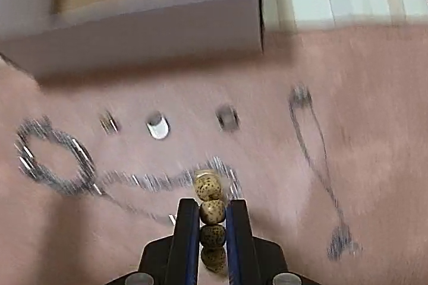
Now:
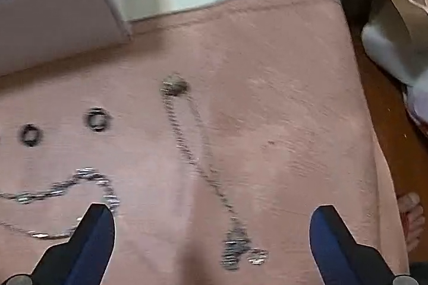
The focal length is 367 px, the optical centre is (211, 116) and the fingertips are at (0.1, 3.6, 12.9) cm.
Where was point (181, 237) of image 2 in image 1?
[296, 230]
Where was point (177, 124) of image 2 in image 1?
[300, 131]
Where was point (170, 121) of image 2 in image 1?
[295, 128]
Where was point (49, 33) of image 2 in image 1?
[190, 36]
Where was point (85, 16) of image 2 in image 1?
[232, 27]
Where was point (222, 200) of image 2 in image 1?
[333, 201]
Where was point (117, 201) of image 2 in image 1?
[242, 193]
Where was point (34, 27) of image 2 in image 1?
[179, 29]
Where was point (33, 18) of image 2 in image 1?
[184, 24]
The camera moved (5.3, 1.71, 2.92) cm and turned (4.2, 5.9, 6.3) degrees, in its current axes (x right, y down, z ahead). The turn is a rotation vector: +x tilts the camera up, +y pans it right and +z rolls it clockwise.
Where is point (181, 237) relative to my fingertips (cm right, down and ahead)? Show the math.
Same point in image 1: (296, 230)
Lens distortion: too large to triangulate
Depth ≈ 17.9 cm
Right of the camera ≈ -1.5 cm
Down from the camera ≈ 6.2 cm
From the fingertips = (right, down, depth) − fingertips = (-1.5, 6.2, 17.9) − (0.1, 3.6, 12.9) = (-1.6, 2.6, 5.0) cm
Between the fingers? no
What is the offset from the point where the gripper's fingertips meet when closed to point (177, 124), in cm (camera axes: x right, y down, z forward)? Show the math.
Same point in image 1: (300, 131)
Lens distortion: small
Without the rotation = (300, 131) rotated by (-4.2, -5.9, -6.3) degrees = (264, 150)
Shift in x = 264 − 177 = 87 px
Pixels from centre = 264 − 211 = 53 px
Depth = (focal length × move right − pixels from centre × move ahead) ÷ shift = (367 × 5.3 − 53 × 2.92) ÷ 87 = (1945.1 − 154.76) ÷ 87 = 1790.34 ÷ 87 = 20.6 cm
Right of the camera = (x − centre x) × depth ÷ focal length = (177 − 211) × 20.6 ÷ 367 = -1.9 cm
Down from the camera = (y − centre y) × depth ÷ focal length = (124 − 116) × 20.6 ÷ 367 = 0.4 cm
From the fingertips = (right, down, depth) − fingertips = (-1.9, 0.4, 20.6) − (0.1, 3.6, 12.9) = (-2.0, -3.2, 7.7) cm
Between the fingers? no
